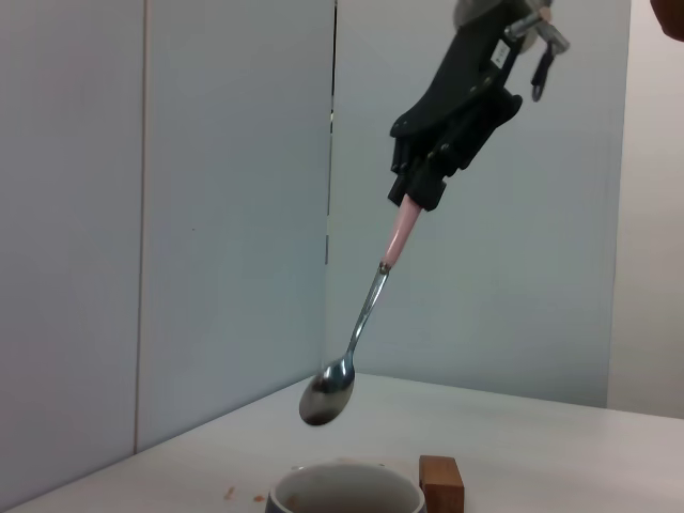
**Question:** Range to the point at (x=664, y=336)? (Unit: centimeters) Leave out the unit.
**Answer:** 173.4

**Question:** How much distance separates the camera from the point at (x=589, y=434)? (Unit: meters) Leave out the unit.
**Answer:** 0.722

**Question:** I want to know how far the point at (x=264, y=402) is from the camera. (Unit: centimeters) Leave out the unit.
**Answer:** 80.7

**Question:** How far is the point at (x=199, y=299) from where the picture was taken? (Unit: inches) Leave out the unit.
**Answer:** 27.5

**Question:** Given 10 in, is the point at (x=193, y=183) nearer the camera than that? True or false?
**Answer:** false

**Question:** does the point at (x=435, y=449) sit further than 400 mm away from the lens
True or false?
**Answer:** true

